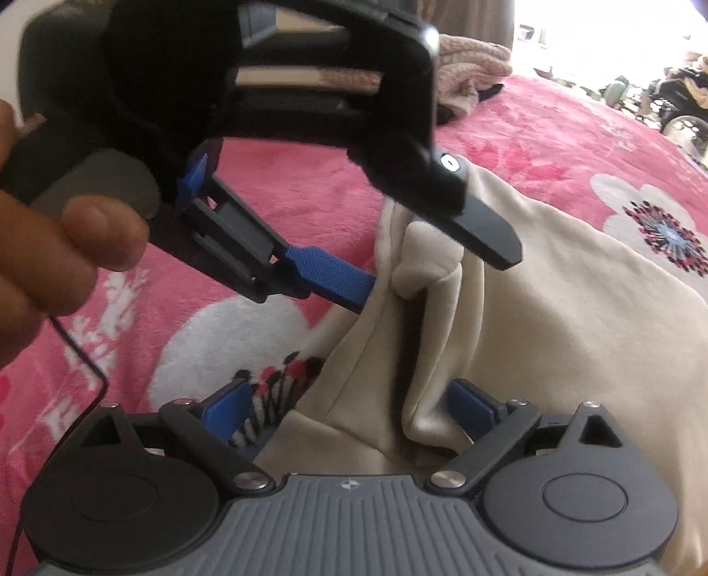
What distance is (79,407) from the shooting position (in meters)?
0.157

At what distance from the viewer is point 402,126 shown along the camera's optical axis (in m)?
0.074

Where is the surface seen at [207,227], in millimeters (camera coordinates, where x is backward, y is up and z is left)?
(-116, 23, 55)

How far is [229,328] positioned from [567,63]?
297.9cm

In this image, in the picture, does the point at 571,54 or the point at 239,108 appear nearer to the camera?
the point at 239,108

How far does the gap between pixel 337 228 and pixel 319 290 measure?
0.382 feet

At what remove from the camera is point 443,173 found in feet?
0.264

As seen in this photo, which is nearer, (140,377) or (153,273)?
(140,377)

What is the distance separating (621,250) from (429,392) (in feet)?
0.613

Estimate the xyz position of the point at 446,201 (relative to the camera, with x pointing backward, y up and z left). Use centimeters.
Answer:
(-8.5, 2.3, -2.4)

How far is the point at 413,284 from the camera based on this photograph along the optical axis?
5.28 inches

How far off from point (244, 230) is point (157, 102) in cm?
7.2

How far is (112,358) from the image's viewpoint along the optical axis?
0.598 ft

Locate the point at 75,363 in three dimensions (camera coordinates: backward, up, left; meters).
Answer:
(-0.178, -0.053, 0.206)

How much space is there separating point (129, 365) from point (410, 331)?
0.178 meters

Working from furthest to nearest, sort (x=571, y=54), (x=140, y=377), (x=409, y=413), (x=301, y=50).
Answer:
1. (x=571, y=54)
2. (x=140, y=377)
3. (x=409, y=413)
4. (x=301, y=50)

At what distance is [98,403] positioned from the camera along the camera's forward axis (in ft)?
0.526

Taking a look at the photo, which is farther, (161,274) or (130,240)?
(161,274)

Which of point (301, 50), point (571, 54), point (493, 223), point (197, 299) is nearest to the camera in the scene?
point (301, 50)

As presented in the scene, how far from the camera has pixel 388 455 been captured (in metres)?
0.127

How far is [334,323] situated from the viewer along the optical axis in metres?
0.187

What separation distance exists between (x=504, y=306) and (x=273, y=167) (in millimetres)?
255

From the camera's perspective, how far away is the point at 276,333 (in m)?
0.191
